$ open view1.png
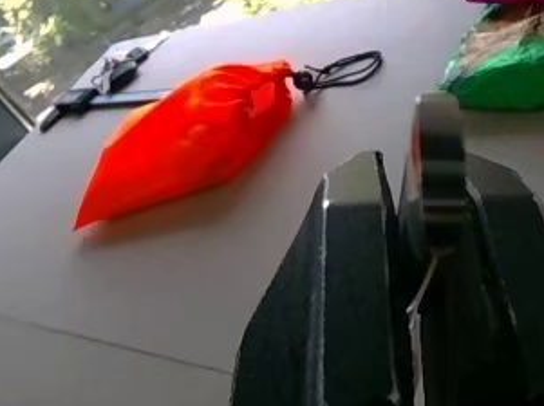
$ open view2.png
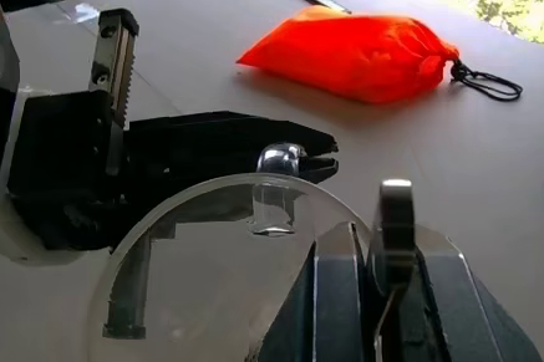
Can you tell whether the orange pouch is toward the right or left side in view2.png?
Right
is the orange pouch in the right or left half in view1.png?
Left
